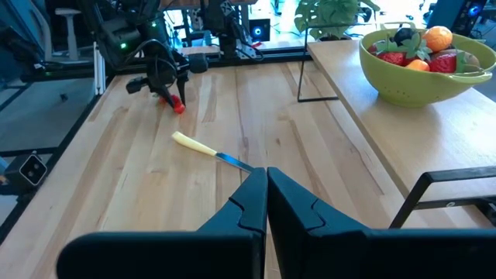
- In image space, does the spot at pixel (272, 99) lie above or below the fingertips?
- Above
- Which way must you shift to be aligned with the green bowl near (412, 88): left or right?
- Right
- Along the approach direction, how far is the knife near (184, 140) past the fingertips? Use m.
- Approximately 0.383 m
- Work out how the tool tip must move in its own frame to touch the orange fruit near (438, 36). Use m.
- 0.212 m to the right, 0.066 m up, 0.218 m forward
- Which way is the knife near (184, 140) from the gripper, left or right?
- Left
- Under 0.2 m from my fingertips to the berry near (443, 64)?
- No
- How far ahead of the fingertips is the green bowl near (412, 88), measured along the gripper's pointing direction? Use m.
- Approximately 0.193 m
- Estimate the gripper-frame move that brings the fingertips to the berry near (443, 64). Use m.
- 0.206 m to the right, 0.036 m up, 0.190 m forward
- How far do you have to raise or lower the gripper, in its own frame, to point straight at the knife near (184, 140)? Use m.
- 0.128 m down
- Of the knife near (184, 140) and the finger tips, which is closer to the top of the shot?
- The knife near (184, 140)
